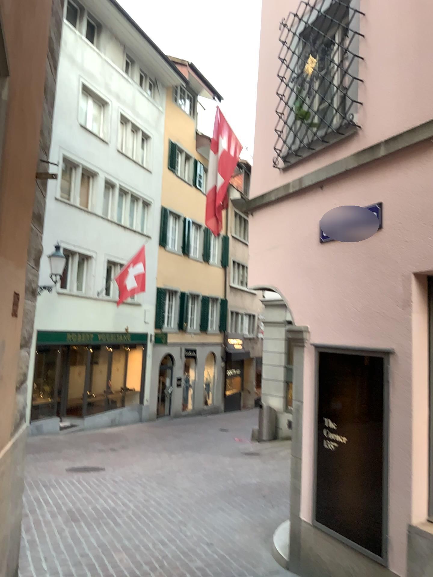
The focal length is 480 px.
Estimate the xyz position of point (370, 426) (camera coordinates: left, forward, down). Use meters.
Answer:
(-1.17, 3.71, 1.07)

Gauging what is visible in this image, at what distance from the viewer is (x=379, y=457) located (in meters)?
3.61

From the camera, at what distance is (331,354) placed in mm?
4203

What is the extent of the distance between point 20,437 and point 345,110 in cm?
365

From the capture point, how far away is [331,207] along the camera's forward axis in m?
4.38

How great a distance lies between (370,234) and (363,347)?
909mm

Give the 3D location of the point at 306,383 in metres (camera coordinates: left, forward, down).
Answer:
(-0.83, 4.52, 0.90)

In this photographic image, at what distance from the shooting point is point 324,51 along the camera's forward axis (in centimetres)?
456

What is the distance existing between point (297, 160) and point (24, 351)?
316cm

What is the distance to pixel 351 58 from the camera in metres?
4.25

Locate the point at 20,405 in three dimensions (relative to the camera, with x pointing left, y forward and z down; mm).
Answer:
(1224, 3000, 738)

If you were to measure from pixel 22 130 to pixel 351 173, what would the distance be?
2.77m

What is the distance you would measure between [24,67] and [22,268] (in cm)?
109

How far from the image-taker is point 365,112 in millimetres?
4066

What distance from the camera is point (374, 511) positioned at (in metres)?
3.63

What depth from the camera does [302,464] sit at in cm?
446

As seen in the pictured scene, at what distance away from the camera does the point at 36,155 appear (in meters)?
2.58

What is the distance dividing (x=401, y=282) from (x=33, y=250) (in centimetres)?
255
